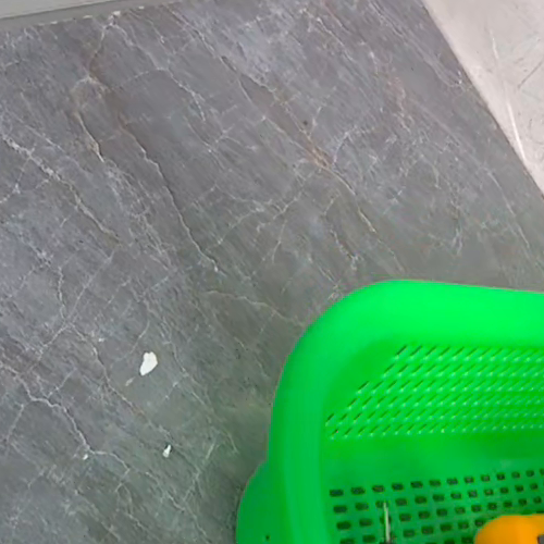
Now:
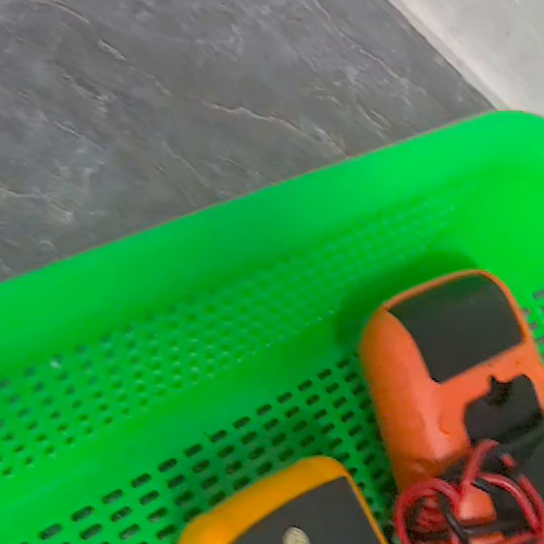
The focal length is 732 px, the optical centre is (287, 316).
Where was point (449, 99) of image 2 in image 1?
out of view
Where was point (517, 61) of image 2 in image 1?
out of view
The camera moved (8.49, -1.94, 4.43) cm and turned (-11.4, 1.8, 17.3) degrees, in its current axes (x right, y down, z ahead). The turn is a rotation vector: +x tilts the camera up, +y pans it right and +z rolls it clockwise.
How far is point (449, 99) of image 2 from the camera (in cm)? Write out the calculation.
Match in image 1: out of view, so can't triangulate
Depth ≈ 43.4 cm
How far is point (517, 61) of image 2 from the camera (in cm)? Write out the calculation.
Match in image 1: out of view, so can't triangulate
Depth ≈ 46.6 cm
